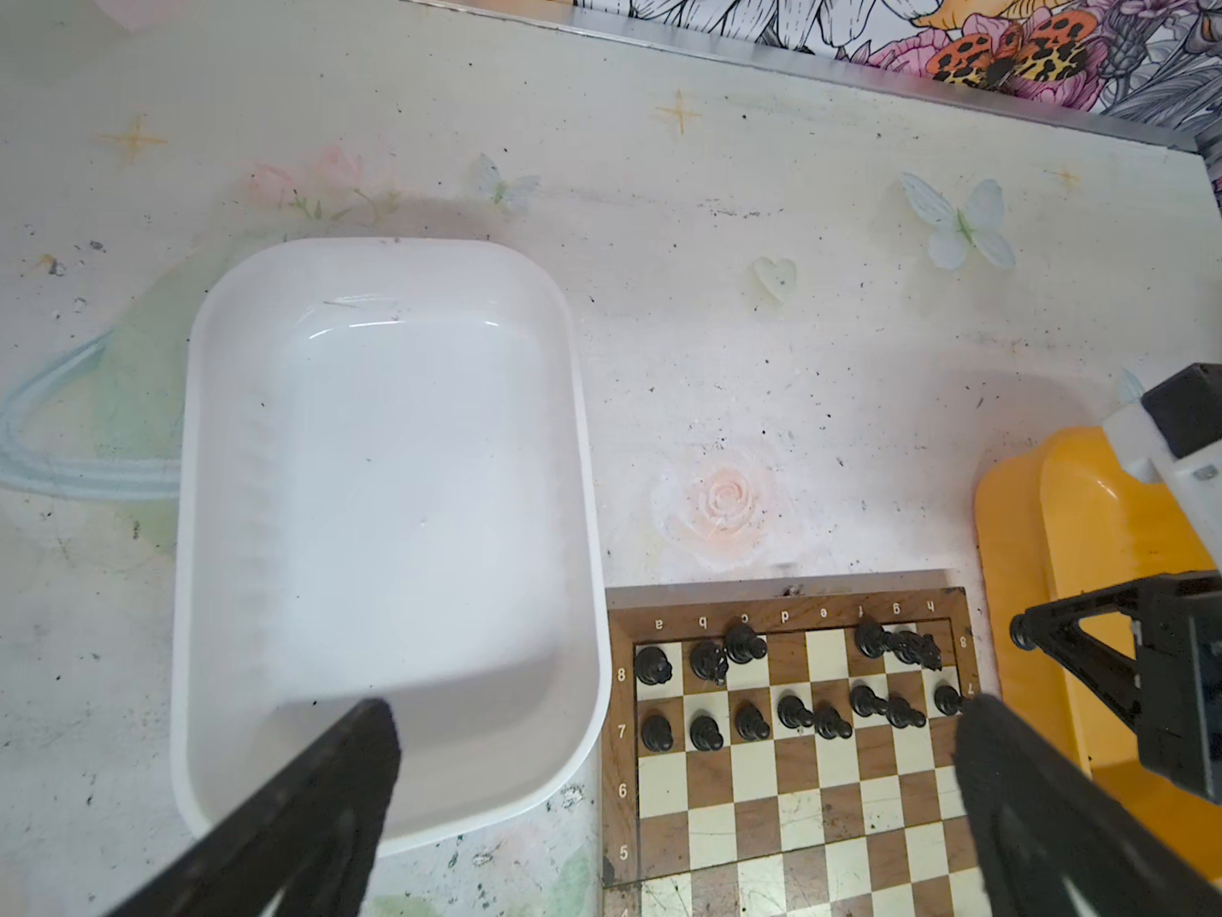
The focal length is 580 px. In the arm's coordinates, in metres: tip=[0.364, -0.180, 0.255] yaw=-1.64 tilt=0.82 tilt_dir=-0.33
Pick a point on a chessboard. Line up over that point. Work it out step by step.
Chessboard: at (783, 803)
Where the gripper would land: (555, 649)
Error right in the picture ~ 0.126 m
Error up in the picture ~ -0.076 m
Picture right, in the arm's axes = (cos(yaw), sin(yaw)) = (cos(-1.64), sin(-1.64)) = (-0.069, -0.998)
Picture up, in the arm's axes = (-sin(yaw), cos(yaw)) = (0.998, -0.069)
Move = error right * picture right + error up * picture up = 0.126 * (-0.069, -0.998) + (-0.076) * (0.998, -0.069) = (-0.085, -0.121) m
Goal = tip + move = (0.364, -0.180) + (-0.085, -0.121) = (0.279, -0.301) m
Distance to move = sqrt((-0.085)**2 + (-0.121)**2) = 0.148 m
Lined up to begin with (within 0.02 m)? 0.148 >= 0.02, so no
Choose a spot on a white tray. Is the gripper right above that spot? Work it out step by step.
White tray: at (390, 533)
Where the gripper would land: (555, 649)
Error right in the picture ~ -0.089 m
Error up in the picture ~ 0.054 m
Picture right, in the arm's axes = (cos(yaw), sin(yaw)) = (cos(-1.64), sin(-1.64)) = (-0.069, -0.998)
Picture up, in the arm's axes = (-sin(yaw), cos(yaw)) = (0.998, -0.069)
Move = error right * picture right + error up * picture up = -0.089 * (-0.069, -0.998) + 0.054 * (0.998, -0.069) = (0.060, 0.085) m
Goal = tip + move = (0.364, -0.180) + (0.060, 0.085) = (0.424, -0.095) m
Distance to move = sqrt(0.060**2 + 0.085**2) = 0.104 m
Lined up (within 0.02 m)? 0.104 >= 0.02, so no
